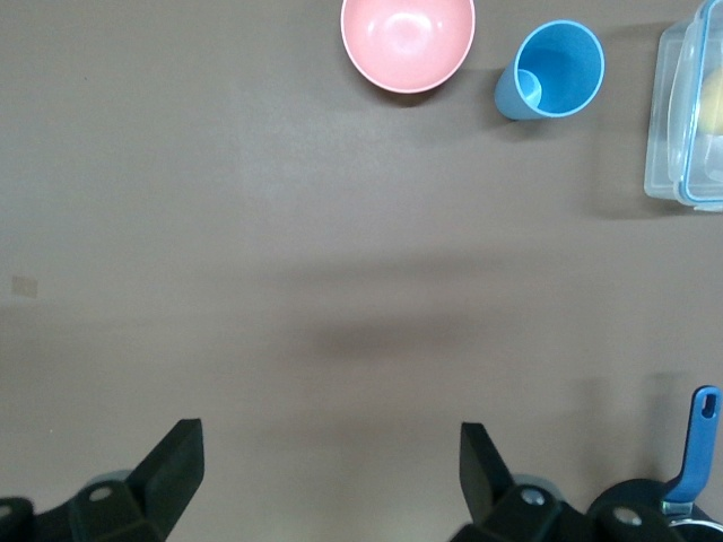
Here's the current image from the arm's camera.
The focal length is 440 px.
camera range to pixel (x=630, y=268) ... 54.0cm
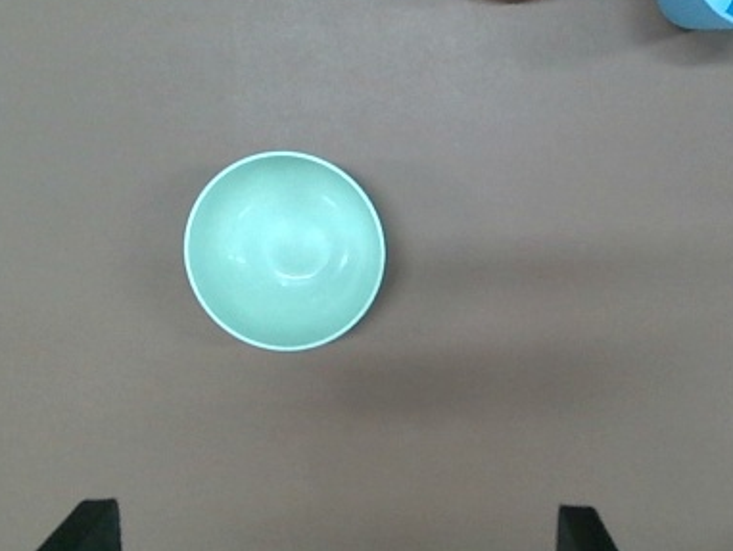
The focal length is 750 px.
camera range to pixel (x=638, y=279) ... 53.8cm
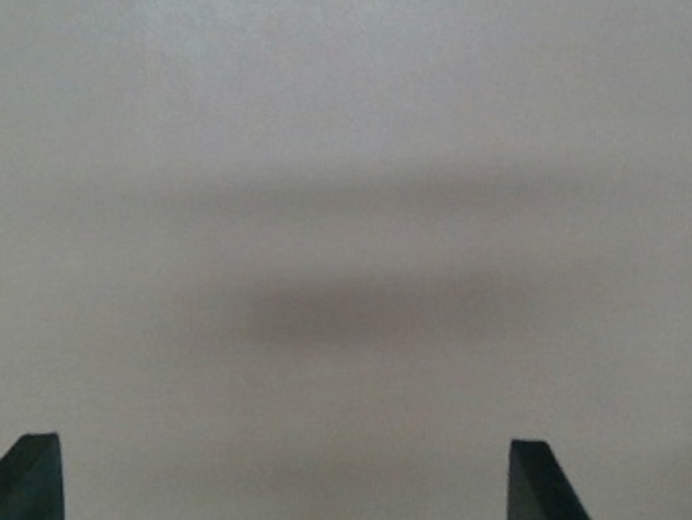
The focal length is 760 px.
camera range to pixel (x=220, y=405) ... 57.4cm
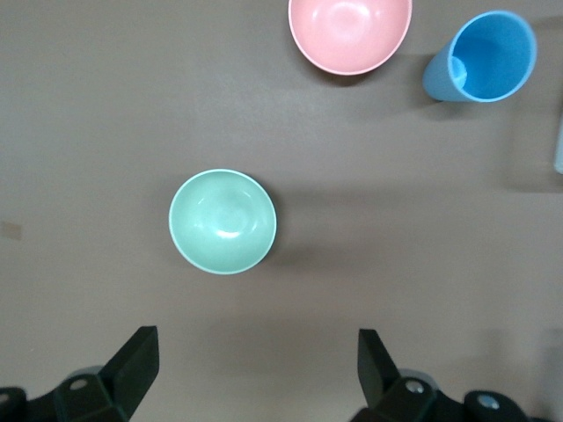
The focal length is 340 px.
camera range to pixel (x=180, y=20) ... 42.4cm
